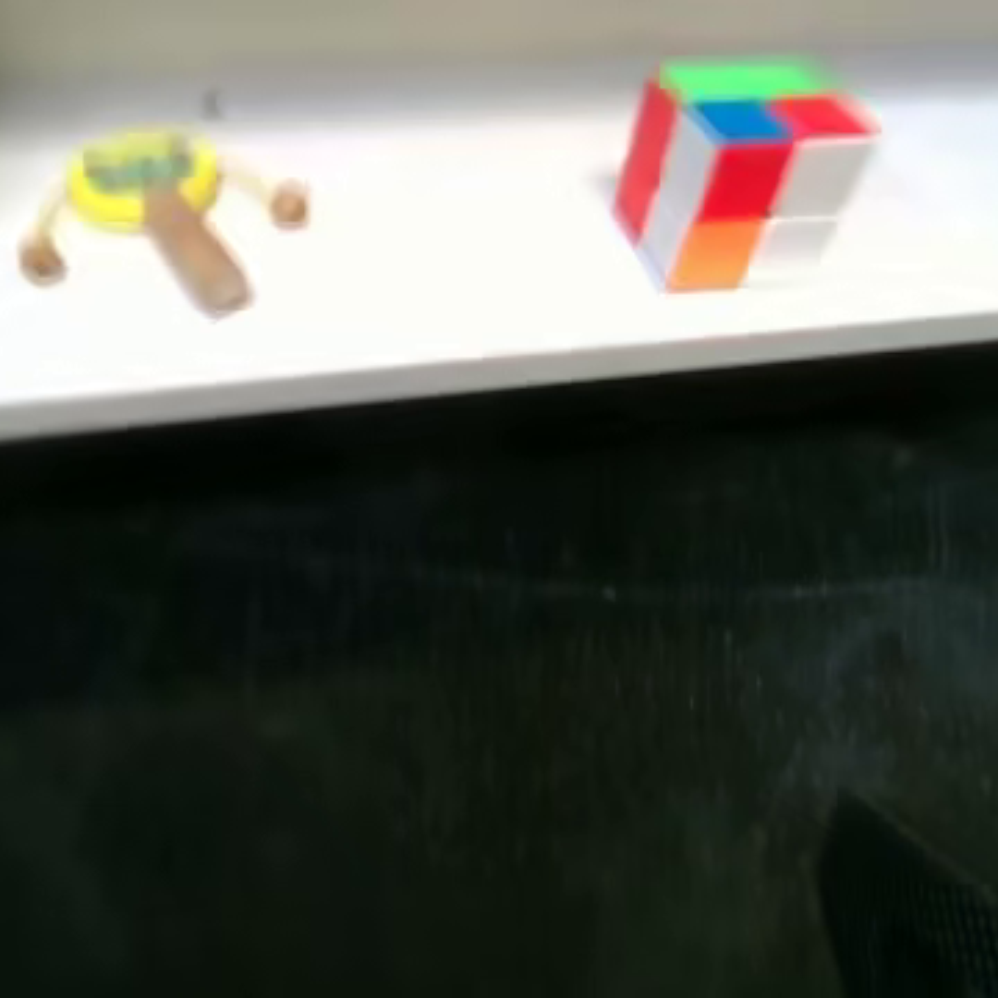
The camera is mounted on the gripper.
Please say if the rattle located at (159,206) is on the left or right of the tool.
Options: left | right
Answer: left
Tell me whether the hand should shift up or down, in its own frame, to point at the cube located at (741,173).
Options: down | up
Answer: up
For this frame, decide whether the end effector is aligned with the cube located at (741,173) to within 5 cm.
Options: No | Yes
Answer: No
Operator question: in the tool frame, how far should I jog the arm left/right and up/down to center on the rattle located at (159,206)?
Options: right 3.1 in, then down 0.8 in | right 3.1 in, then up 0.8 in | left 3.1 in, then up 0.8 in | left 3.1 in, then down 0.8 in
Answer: left 3.1 in, then up 0.8 in
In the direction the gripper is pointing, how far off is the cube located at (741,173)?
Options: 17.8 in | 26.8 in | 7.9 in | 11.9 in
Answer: 7.9 in
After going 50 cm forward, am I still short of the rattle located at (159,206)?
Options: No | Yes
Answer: No
